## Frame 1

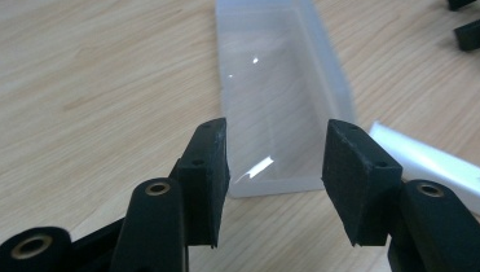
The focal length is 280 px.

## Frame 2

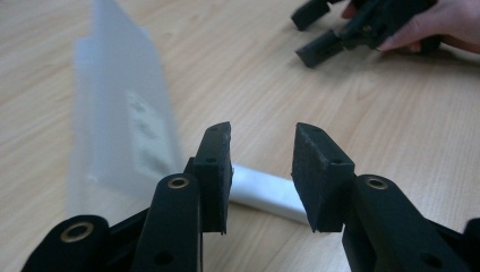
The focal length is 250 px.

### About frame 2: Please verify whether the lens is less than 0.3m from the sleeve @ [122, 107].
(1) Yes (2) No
1

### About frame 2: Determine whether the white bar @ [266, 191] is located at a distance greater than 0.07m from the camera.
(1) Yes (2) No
1

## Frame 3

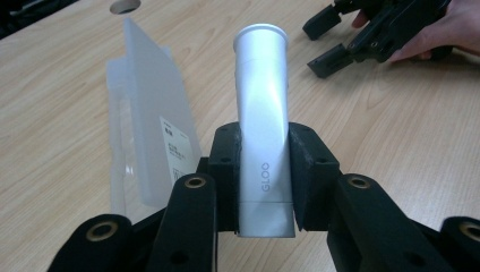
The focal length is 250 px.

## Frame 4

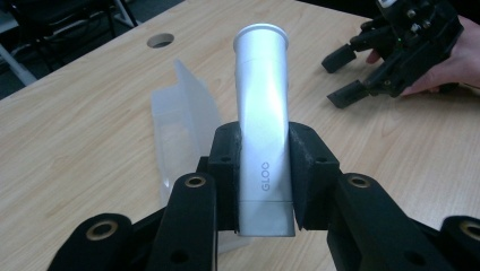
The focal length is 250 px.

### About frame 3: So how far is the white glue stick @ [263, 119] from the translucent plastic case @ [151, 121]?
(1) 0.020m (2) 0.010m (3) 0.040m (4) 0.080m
4

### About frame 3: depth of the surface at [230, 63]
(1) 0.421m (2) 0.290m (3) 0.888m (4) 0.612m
2

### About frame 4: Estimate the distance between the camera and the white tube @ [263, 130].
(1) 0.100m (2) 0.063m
1

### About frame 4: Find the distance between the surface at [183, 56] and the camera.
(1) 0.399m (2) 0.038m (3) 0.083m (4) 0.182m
1

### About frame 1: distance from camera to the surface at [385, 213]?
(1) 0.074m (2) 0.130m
1

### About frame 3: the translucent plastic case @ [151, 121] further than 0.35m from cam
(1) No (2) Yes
1

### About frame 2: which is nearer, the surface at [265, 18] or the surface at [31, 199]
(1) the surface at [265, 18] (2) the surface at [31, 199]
2

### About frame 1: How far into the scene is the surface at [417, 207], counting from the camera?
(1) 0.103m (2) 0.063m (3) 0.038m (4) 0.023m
2

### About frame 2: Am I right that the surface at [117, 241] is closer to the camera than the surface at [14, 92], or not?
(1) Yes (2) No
1

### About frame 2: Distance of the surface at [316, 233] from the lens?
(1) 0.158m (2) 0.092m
1

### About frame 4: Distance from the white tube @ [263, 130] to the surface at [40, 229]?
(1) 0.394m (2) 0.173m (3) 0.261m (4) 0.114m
3

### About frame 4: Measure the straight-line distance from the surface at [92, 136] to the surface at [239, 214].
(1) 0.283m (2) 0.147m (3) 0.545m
1

